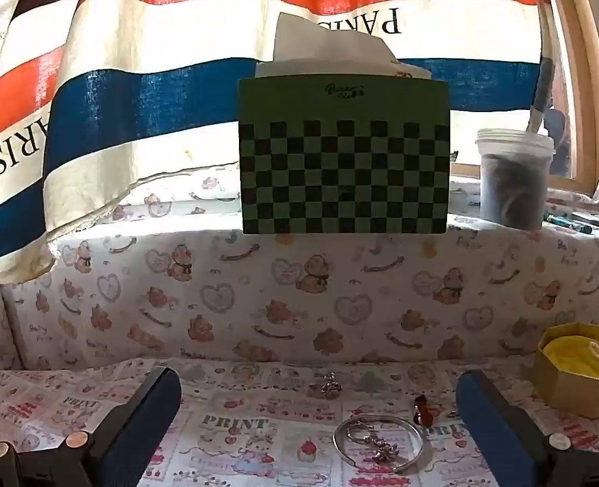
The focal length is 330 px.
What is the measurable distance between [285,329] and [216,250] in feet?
0.334

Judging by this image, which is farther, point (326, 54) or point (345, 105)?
point (326, 54)

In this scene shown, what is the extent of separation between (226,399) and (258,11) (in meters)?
0.372

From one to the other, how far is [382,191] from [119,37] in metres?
0.260

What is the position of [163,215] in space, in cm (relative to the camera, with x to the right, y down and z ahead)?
(-17.8, -3.9, 40.3)

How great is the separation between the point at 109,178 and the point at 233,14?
19.4 centimetres

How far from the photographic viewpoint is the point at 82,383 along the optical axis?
28.1 centimetres

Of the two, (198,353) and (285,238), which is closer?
(285,238)

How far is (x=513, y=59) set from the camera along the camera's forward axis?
0.260 metres

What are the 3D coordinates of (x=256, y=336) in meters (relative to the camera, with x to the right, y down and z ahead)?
(-0.044, 0.093, 0.317)

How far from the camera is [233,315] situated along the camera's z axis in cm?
31.4

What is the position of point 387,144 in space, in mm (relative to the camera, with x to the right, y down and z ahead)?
(69, -80, 245)

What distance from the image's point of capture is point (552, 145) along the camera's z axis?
264mm

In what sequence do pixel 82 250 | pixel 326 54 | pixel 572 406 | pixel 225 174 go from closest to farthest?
pixel 572 406
pixel 326 54
pixel 82 250
pixel 225 174

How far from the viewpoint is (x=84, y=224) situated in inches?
7.87

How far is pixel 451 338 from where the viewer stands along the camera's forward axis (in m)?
0.302

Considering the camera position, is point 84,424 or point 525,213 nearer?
point 84,424

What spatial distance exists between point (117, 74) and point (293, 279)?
9.53 inches

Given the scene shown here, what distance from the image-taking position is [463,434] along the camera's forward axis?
19.8 cm

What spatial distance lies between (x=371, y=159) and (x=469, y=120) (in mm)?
177

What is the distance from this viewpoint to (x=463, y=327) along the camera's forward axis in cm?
29.8

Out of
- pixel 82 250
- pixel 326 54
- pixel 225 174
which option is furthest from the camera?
pixel 225 174

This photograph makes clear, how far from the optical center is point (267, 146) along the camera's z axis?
25.3cm
